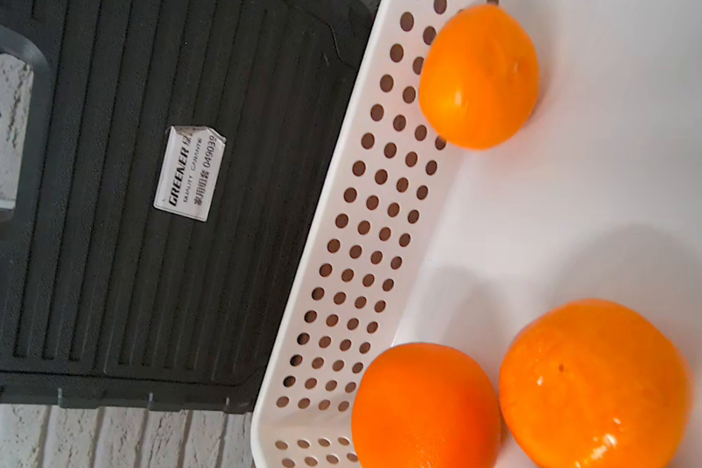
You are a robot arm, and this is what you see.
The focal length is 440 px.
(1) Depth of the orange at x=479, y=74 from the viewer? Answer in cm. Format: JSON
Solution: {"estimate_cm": 18.5}
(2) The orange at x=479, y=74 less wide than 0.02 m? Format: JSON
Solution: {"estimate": false}
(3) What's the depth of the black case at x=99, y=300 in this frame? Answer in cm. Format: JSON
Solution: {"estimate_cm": 33.0}
